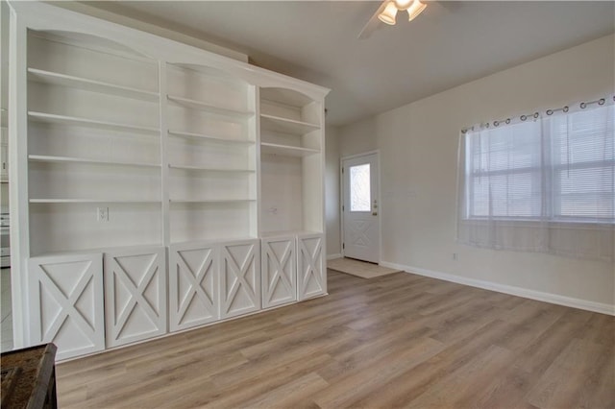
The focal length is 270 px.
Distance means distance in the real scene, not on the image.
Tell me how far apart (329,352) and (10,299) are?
4143 mm

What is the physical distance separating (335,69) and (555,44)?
2410 mm

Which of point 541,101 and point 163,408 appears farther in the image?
point 541,101

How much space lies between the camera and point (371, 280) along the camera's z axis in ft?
13.7

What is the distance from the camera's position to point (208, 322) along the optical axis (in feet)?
8.87

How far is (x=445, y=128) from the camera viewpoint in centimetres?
420

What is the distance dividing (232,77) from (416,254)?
3839 mm

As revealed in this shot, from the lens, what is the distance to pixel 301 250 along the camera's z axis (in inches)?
132

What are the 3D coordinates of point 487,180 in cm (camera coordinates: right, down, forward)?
(243, -33, 369)

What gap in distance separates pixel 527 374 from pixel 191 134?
132 inches

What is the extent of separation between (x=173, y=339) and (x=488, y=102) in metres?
4.67

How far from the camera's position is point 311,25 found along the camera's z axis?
2637mm

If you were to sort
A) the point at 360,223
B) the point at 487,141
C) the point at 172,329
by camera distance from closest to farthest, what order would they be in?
the point at 172,329 < the point at 487,141 < the point at 360,223

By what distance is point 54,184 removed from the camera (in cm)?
234

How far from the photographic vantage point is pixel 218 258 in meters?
2.76

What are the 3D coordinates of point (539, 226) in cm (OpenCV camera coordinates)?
(276, 26, 324)

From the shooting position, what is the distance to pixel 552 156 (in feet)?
10.2

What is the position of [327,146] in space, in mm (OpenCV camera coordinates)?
(426, -1258, 5910)

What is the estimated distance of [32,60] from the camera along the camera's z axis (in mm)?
2283

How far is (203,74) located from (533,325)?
4163 millimetres

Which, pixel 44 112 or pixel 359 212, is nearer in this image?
pixel 44 112

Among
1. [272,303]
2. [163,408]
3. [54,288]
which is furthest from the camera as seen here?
[272,303]

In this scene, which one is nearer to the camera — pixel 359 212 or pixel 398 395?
pixel 398 395
